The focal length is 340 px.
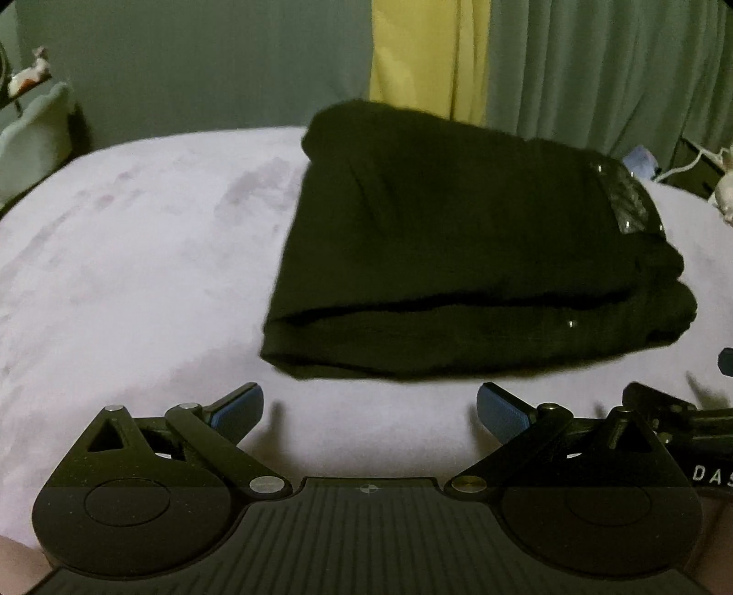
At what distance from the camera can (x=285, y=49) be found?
775mm

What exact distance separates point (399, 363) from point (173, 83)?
1.251m

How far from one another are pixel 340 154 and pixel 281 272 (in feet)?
0.325

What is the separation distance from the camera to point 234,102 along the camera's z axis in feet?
3.015

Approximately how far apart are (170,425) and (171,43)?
126.2cm

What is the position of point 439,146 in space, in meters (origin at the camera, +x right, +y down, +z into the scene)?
(0.055, -0.115, 0.233)

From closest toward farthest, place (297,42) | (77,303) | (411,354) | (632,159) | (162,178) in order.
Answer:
(411,354) → (77,303) → (162,178) → (297,42) → (632,159)

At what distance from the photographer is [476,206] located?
0.654 feet

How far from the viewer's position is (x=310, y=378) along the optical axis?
17.8 centimetres

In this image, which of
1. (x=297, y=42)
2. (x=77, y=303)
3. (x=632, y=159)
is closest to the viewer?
(x=77, y=303)

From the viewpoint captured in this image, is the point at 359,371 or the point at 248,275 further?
the point at 248,275

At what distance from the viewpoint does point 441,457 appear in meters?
0.150

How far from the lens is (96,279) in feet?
0.756

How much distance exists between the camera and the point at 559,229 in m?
0.190

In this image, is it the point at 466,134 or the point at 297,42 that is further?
the point at 297,42

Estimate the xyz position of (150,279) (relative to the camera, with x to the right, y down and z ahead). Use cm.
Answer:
(-16.8, -1.6, 22.9)

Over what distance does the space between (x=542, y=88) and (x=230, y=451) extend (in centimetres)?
121.4

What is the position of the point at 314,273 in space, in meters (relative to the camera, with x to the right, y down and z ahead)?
(-0.027, -0.014, 0.176)

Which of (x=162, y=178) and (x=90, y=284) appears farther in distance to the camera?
(x=162, y=178)

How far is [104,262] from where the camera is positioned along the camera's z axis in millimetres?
246

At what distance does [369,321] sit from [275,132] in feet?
1.269

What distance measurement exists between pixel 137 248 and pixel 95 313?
7.6 centimetres

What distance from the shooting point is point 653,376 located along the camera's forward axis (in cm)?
17.5
